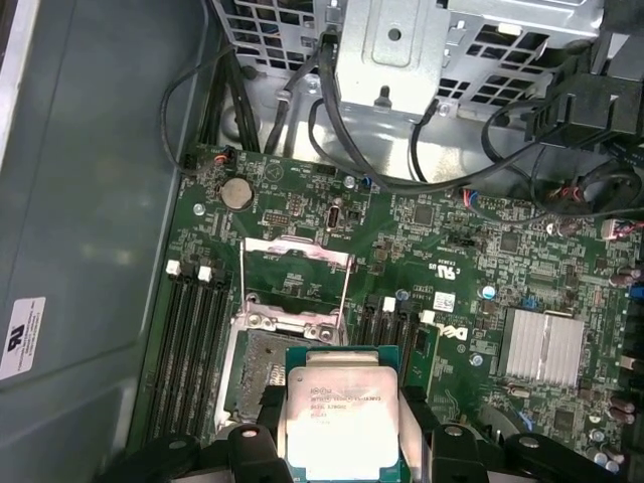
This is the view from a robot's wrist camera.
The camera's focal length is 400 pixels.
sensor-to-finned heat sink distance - 0.245 m
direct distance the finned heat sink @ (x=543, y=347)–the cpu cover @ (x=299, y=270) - 0.160 m
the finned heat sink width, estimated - 0.047 m
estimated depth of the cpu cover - 0.261 m
